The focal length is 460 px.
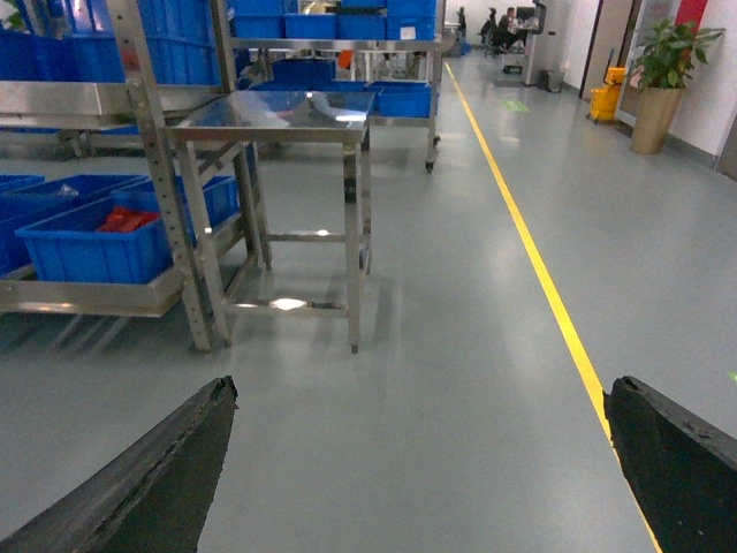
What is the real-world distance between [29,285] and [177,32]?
0.921 meters

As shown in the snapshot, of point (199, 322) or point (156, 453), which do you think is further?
point (199, 322)

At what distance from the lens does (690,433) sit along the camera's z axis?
81 millimetres

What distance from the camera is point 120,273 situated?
1355 mm

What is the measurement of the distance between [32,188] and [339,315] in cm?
142.4

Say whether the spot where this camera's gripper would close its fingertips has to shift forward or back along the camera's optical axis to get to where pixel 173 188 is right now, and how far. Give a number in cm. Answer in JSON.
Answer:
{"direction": "forward", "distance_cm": 121.5}

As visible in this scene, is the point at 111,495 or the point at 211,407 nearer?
the point at 111,495

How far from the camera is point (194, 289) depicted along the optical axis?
1489 millimetres

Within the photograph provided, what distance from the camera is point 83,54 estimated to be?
4.848ft

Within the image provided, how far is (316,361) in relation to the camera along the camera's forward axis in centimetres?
160.6

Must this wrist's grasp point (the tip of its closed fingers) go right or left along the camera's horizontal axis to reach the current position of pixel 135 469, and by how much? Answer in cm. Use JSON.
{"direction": "left", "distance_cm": 4.6}

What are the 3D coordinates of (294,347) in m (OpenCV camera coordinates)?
(-0.294, 0.221, 1.670)

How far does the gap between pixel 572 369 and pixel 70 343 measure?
1796 mm

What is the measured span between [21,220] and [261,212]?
84.4cm

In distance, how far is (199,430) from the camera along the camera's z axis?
0.082 m

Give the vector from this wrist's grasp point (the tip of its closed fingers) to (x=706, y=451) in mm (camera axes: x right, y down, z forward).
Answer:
(46, 4, -25)

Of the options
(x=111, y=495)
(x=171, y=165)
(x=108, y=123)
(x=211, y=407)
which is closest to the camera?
(x=111, y=495)

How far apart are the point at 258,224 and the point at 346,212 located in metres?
0.801

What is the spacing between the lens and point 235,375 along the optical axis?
154.6 centimetres

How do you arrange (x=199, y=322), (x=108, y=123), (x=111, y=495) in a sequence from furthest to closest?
(x=199, y=322) > (x=108, y=123) > (x=111, y=495)

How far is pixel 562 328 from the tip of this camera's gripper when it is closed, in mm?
1823

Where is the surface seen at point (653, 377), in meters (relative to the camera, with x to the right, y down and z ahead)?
(0.935, 0.307, 1.548)

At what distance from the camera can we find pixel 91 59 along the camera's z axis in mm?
1481

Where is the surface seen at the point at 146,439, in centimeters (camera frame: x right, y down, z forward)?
(-3.9, 2.6, 7.9)

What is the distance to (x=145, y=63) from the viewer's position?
1.152 meters

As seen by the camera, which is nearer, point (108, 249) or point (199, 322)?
point (108, 249)

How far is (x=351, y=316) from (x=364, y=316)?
0.282 metres
